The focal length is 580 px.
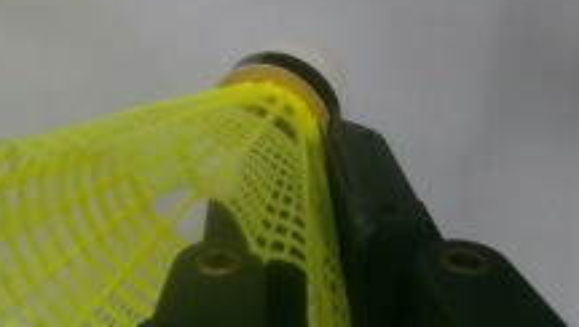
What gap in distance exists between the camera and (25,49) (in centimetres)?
16.0

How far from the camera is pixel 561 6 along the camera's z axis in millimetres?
251

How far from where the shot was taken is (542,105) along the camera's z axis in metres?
0.217

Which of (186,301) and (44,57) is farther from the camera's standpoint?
(44,57)

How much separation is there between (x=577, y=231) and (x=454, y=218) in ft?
0.146

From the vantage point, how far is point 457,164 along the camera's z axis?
0.622 ft

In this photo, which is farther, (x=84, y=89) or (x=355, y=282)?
(x=84, y=89)

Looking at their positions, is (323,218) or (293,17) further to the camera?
(293,17)

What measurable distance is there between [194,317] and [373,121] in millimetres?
135

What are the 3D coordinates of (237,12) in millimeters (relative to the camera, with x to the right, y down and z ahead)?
(-18, -51, 193)

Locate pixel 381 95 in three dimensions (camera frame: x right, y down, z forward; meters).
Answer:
(0.030, -0.023, 0.195)

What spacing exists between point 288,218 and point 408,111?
0.116 meters

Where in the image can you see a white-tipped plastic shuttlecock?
[127, 215]

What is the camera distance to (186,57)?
0.177 meters

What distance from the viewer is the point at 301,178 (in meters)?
0.094

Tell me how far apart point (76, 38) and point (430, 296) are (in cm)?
13.9

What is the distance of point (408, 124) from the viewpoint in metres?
0.191

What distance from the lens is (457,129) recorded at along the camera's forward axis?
0.648ft
